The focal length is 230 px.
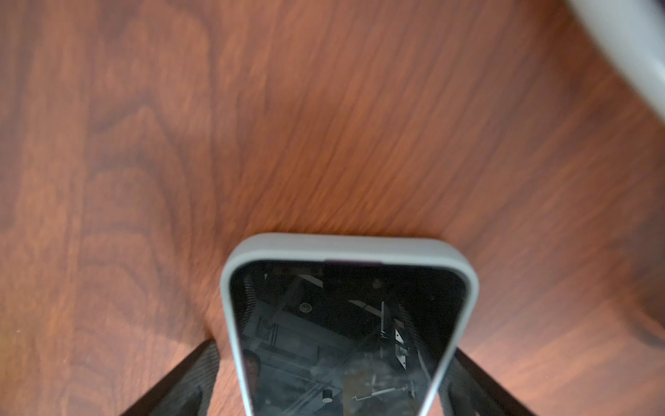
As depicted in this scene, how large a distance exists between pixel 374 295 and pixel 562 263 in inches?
2.56

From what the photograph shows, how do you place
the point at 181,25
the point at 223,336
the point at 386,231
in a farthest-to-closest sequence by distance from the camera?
1. the point at 223,336
2. the point at 386,231
3. the point at 181,25

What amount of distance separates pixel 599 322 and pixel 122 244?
0.173 meters

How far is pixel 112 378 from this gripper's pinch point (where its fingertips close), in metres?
0.097

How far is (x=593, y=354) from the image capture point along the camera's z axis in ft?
0.325

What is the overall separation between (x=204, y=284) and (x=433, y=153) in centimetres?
8.1

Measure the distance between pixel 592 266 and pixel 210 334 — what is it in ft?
0.452

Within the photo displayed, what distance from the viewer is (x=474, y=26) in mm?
49

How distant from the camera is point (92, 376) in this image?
0.333ft

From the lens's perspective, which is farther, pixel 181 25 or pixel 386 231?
pixel 386 231

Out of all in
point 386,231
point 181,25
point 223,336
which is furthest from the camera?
point 223,336

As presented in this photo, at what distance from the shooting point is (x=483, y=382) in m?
0.068

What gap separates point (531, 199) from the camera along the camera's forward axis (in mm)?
67

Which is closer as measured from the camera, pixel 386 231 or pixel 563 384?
pixel 386 231

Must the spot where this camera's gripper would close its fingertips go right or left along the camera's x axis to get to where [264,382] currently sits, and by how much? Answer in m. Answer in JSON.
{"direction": "left", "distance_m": 0.024}

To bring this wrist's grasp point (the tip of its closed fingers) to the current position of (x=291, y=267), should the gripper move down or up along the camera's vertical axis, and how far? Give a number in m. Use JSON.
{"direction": "up", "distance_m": 0.036}

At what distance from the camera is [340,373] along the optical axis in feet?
0.280

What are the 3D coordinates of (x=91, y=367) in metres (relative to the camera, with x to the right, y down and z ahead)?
(-0.101, 0.062, 0.098)

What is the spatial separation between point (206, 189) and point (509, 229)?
9.0cm

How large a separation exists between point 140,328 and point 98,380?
0.044 meters

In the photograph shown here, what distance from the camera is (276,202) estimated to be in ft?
0.217

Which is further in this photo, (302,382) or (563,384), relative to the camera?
(563,384)

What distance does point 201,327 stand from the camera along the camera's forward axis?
0.290ft

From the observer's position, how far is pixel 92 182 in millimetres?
63

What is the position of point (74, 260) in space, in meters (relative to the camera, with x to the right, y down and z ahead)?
(-0.081, 0.014, 0.074)

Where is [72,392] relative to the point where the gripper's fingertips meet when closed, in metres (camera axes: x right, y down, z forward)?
(-0.118, 0.027, 0.011)

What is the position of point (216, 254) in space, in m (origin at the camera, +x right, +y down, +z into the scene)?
(-0.035, 0.013, 0.074)
